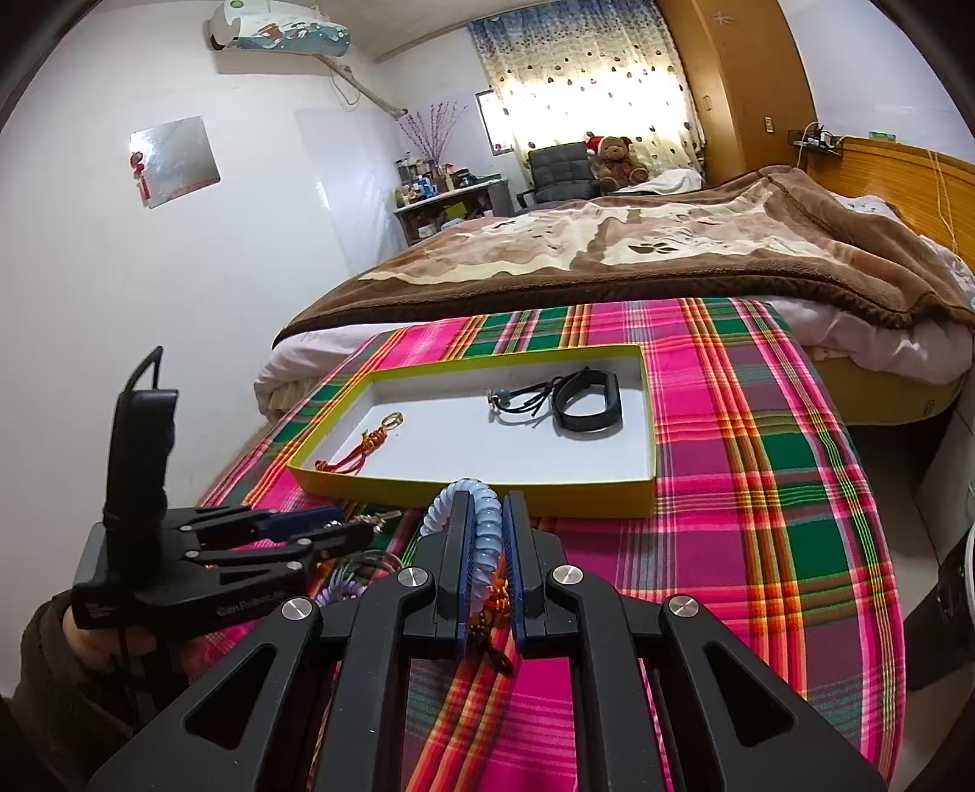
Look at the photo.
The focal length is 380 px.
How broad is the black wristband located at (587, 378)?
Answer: 5.2 centimeters.
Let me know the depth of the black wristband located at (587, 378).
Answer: 30.4 centimeters.
